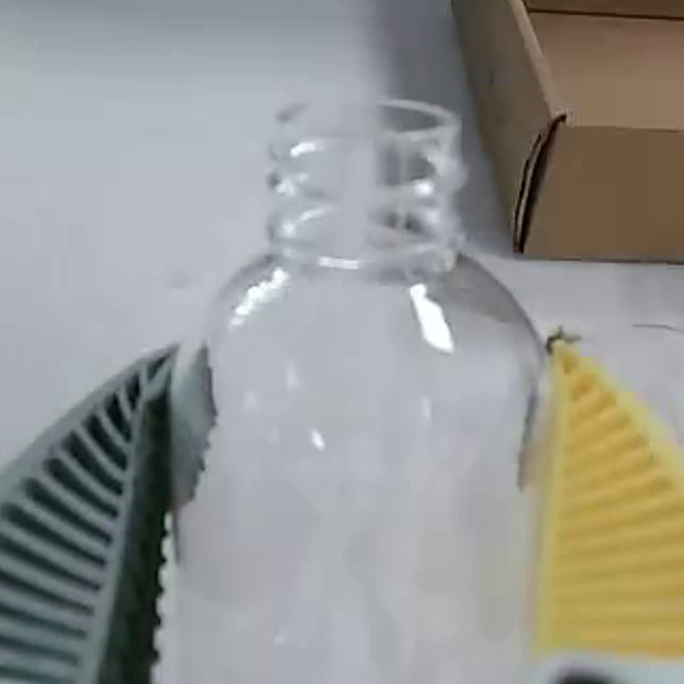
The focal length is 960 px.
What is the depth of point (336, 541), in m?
0.12
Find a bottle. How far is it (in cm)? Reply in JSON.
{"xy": [353, 402], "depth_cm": 11.4}
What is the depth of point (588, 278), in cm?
30.4
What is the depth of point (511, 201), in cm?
32.1
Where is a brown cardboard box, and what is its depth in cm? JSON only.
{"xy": [676, 60], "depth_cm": 42.4}
